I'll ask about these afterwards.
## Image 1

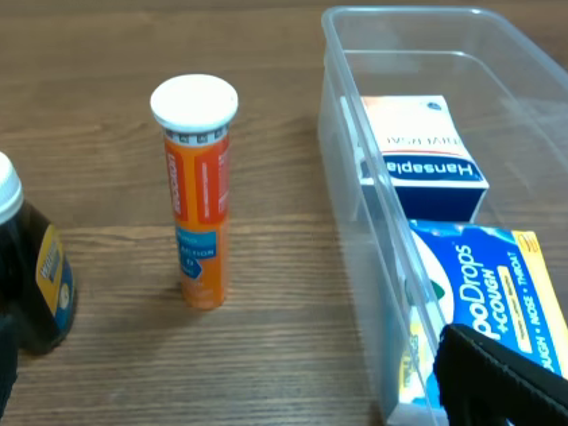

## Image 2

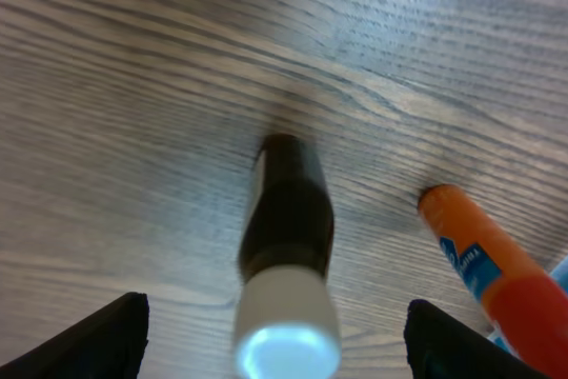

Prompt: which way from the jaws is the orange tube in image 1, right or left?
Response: left

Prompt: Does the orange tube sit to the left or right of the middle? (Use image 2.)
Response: right

